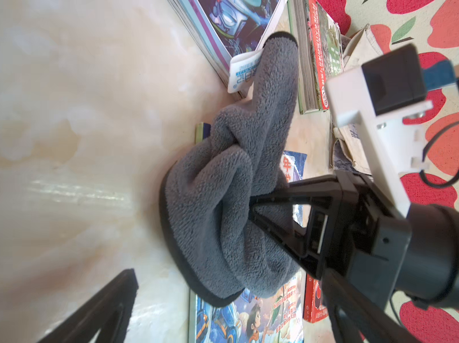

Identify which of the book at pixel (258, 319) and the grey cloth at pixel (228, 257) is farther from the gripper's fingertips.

book

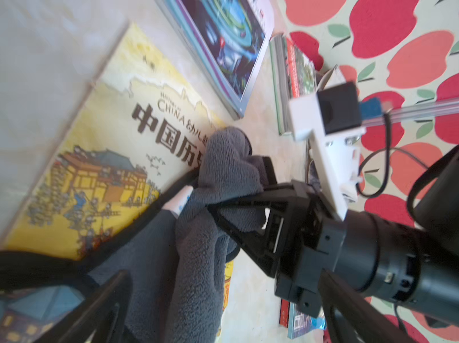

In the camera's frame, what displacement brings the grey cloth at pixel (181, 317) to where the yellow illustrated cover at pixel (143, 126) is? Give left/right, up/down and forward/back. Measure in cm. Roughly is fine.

4 left; 12 up; 3 forward

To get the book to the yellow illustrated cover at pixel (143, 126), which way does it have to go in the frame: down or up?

down

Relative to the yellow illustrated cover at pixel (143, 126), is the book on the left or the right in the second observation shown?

right

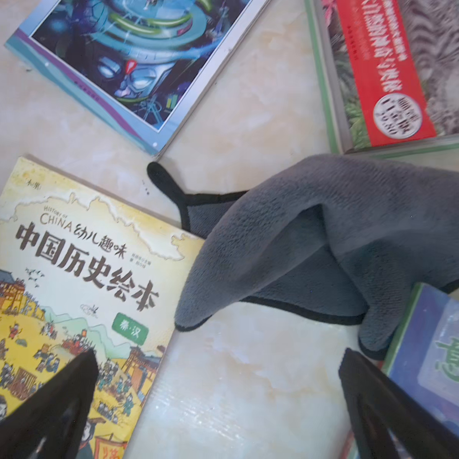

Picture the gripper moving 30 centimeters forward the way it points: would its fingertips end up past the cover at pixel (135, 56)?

Yes

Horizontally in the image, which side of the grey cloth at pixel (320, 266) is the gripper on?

left

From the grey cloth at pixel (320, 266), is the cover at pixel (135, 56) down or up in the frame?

up

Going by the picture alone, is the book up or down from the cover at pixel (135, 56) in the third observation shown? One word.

down

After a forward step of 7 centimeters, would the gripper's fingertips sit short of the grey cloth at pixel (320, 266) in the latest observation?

Yes

